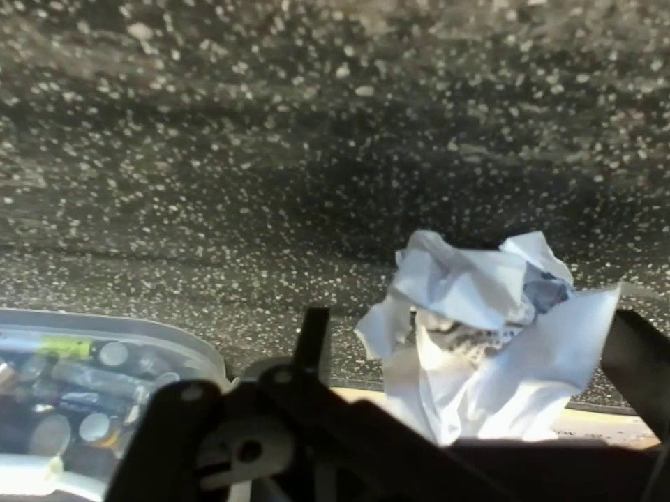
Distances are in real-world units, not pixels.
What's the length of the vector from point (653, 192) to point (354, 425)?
approx 10.1 centimetres
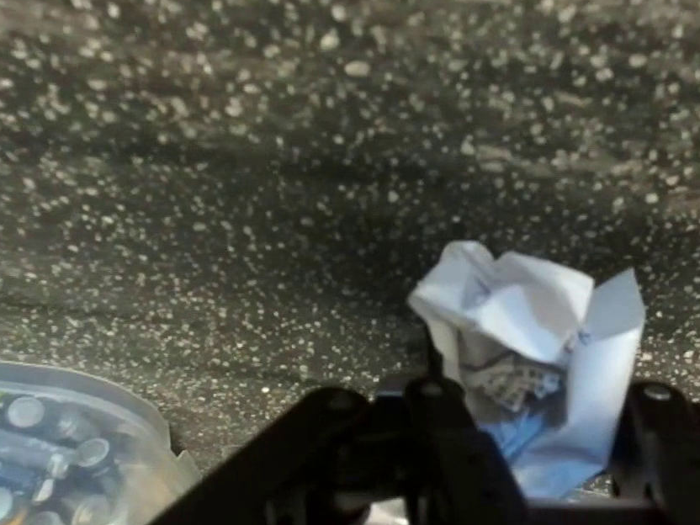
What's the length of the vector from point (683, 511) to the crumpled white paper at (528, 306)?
approx 5.6 centimetres
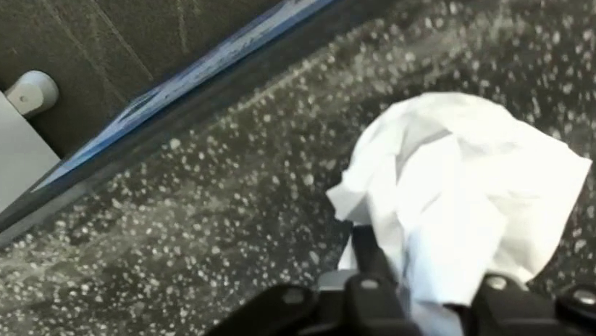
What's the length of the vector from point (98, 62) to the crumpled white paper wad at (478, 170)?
approx 101.6 centimetres
